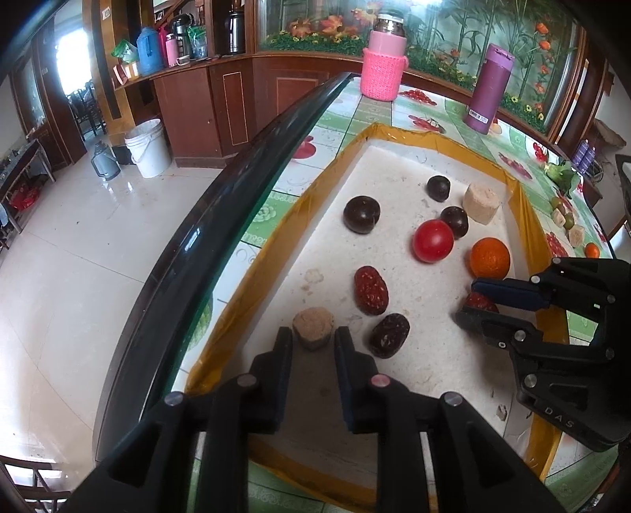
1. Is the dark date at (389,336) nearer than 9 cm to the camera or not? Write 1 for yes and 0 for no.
0
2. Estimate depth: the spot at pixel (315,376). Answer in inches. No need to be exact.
That's 5 in.
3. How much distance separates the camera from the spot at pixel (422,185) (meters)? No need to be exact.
It's roughly 0.21 m from the lens.
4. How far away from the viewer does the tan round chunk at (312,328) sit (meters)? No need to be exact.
I'd estimate 0.12 m.
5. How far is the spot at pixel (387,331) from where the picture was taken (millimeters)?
Estimated at 120 mm.
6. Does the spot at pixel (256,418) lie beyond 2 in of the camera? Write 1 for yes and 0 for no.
1
